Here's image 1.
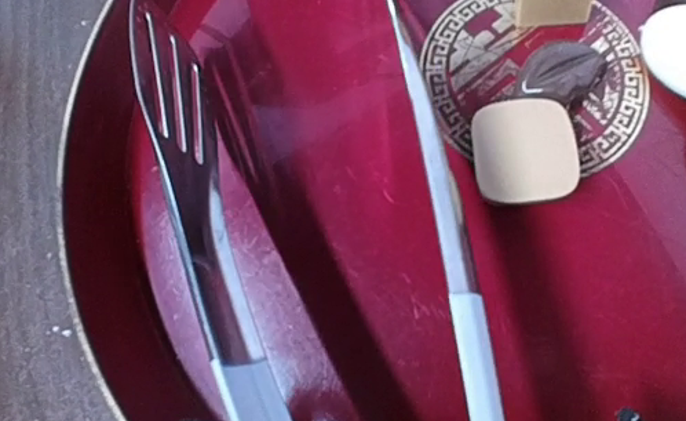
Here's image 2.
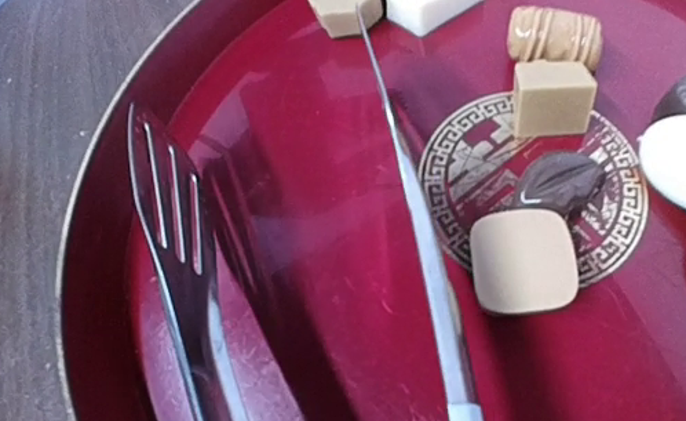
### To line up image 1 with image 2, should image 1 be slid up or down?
down

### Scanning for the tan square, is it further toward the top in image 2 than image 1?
no

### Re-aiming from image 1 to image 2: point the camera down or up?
up

